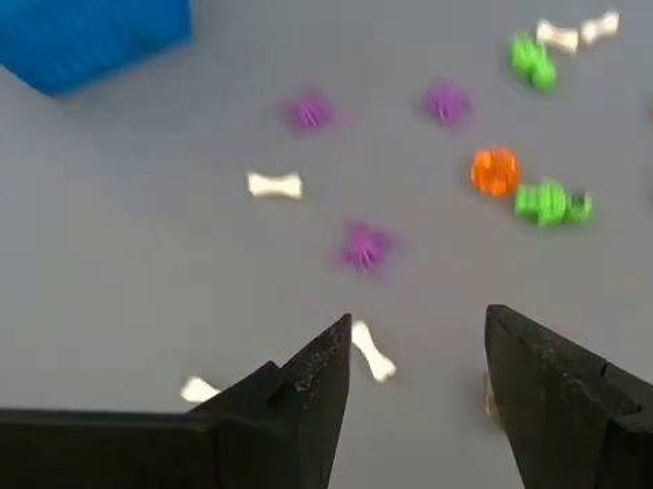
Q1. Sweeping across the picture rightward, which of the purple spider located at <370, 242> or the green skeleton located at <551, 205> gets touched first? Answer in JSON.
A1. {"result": "the purple spider"}

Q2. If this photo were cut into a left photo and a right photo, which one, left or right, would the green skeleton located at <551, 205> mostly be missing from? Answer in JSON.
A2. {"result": "left"}

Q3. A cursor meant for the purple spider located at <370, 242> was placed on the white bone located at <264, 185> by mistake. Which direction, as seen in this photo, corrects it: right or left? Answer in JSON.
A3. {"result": "right"}

